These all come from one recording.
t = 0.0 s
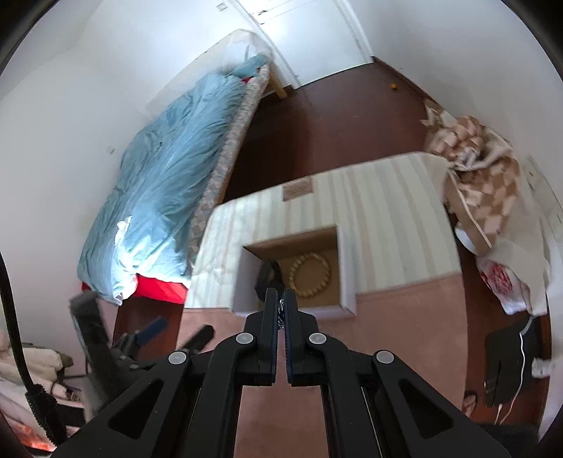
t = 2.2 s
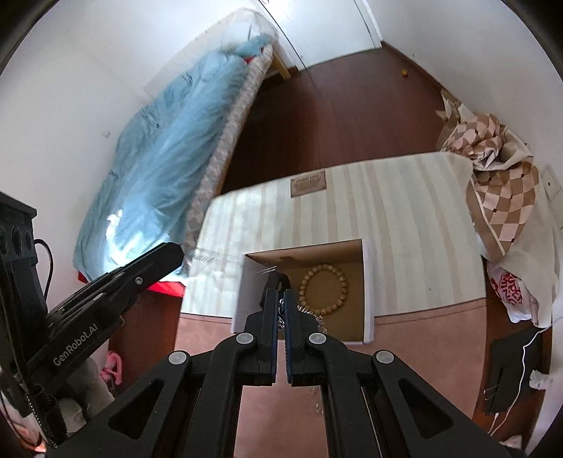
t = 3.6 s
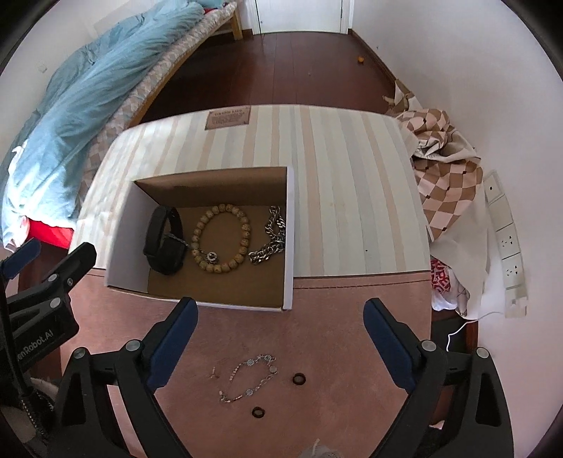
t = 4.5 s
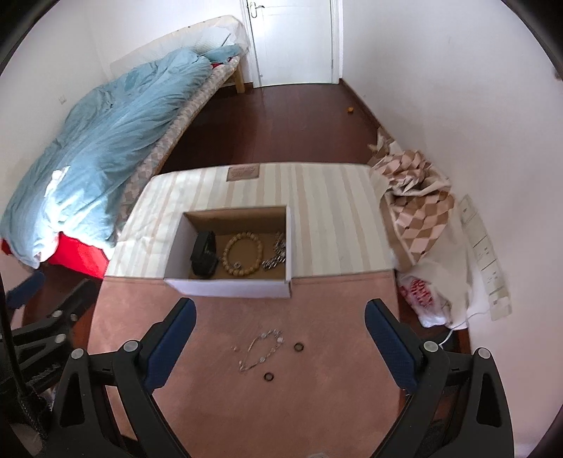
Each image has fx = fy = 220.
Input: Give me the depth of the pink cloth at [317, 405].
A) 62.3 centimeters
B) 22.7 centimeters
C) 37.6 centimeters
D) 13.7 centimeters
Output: B
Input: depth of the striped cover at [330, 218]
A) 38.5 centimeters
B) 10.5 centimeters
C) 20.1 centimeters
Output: A
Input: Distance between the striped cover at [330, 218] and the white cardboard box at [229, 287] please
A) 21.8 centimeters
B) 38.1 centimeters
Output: A
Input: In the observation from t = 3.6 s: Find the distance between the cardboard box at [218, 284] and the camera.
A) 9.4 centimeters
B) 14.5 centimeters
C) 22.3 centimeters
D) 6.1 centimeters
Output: C
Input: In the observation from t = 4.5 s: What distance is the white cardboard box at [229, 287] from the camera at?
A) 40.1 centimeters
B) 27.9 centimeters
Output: B
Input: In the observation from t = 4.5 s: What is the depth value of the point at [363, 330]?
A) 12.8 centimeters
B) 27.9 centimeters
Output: B
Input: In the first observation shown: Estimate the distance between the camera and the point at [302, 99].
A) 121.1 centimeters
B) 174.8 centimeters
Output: B
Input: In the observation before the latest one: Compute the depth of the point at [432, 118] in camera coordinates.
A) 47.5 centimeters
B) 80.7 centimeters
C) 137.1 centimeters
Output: A
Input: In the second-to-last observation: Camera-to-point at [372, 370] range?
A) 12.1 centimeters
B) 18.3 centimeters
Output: B
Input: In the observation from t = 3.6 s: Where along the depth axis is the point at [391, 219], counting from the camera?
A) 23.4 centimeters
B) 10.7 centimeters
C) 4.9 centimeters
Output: A
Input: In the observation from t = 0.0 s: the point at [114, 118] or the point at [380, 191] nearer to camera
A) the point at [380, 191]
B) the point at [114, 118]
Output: A
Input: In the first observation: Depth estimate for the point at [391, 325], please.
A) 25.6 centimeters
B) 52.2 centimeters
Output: A
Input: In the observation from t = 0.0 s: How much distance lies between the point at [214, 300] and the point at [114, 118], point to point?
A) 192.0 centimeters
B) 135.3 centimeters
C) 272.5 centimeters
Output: C
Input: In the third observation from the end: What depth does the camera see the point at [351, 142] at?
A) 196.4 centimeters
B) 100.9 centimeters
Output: B
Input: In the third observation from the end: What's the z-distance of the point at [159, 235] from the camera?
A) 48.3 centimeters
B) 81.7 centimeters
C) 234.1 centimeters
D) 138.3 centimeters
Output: A
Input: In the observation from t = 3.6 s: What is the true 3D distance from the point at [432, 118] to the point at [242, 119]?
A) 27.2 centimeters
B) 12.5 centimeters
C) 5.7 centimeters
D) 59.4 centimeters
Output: D
